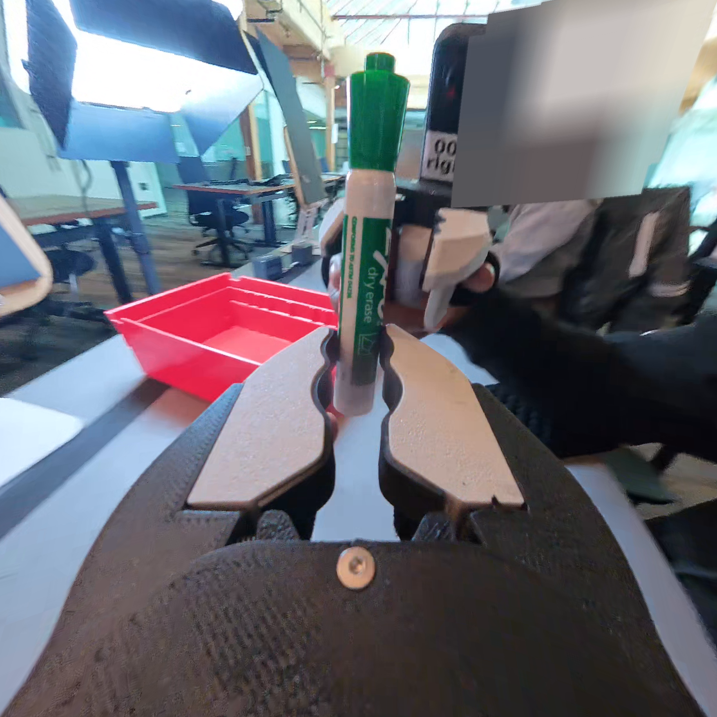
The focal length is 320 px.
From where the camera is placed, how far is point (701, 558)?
270 mm

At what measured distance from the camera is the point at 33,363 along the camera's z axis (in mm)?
1687

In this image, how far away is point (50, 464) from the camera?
33.2cm

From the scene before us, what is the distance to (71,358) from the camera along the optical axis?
5.728 ft

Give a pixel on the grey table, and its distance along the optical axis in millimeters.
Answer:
[43,566], 252 millimeters

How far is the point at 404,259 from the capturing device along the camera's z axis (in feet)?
0.645

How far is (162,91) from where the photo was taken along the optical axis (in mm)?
473

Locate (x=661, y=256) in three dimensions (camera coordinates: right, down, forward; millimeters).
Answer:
(829, -283, 863)

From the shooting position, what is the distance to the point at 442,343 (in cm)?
59.2

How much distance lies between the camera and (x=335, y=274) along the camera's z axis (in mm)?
175

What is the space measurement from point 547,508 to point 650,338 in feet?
1.336

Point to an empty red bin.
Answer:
(210, 342)

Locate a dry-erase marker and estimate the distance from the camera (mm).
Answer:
(364,261), 106 mm

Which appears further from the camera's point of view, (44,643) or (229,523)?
(44,643)

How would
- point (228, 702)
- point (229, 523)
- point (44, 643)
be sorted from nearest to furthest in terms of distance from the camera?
point (228, 702) → point (229, 523) → point (44, 643)

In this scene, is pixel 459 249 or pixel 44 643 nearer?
pixel 459 249

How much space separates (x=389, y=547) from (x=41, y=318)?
2580mm

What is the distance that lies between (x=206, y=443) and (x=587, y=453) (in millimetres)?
441

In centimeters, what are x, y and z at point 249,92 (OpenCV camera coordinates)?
(-14.8, -36.2, 41.9)

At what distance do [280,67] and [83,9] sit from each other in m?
0.893
